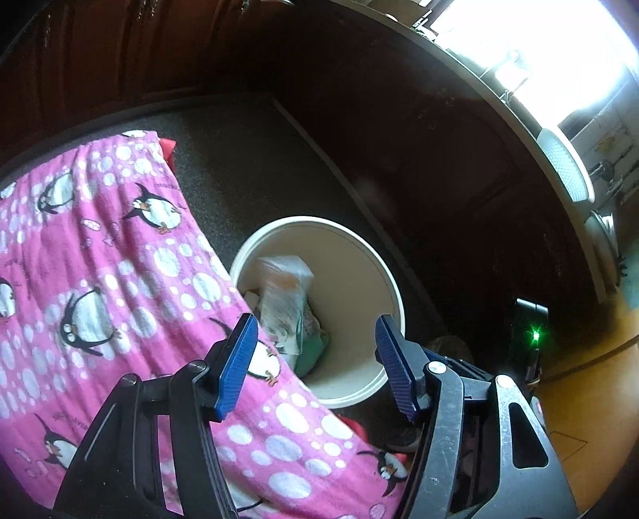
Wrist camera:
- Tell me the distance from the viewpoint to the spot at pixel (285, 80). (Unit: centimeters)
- 110.0 centimeters
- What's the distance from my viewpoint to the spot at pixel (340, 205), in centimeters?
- 111.6 centimeters
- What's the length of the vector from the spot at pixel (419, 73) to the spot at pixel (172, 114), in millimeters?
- 1127 millimeters
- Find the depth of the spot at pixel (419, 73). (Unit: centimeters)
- 65.6 centimeters
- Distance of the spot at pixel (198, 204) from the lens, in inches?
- 31.7 inches
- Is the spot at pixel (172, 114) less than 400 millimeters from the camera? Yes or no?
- no
